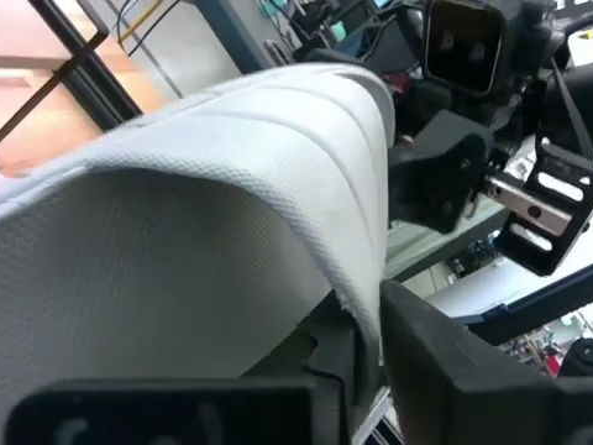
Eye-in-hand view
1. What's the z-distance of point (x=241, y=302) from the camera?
13.1cm.
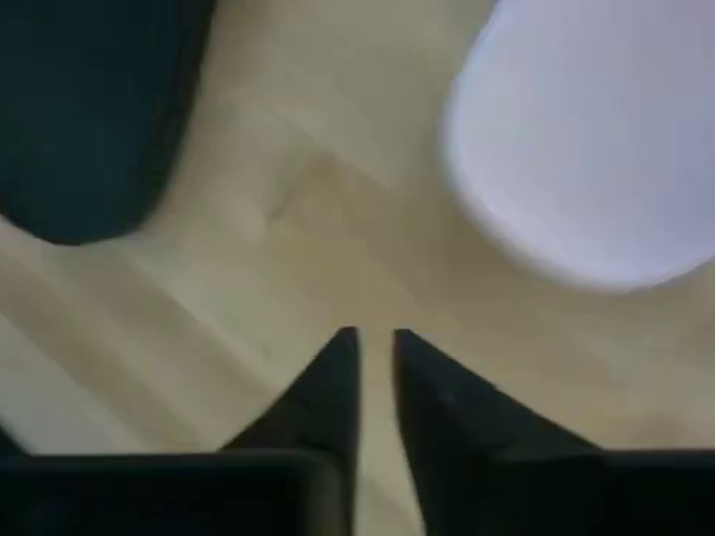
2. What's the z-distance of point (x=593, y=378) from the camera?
15.6cm.
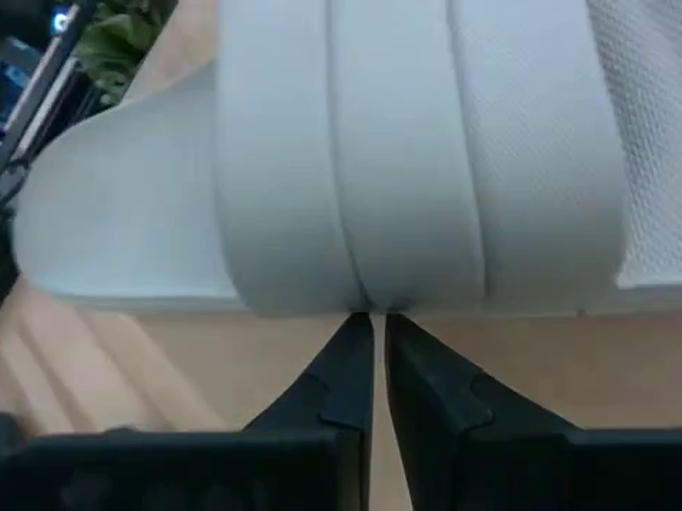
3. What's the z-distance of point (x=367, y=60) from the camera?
9.3cm.
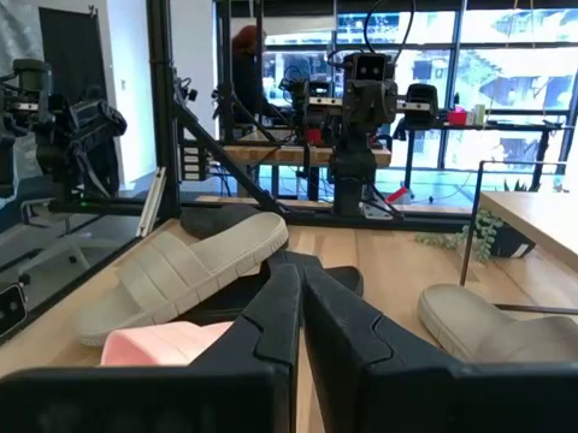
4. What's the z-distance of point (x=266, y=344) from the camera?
6.4cm.
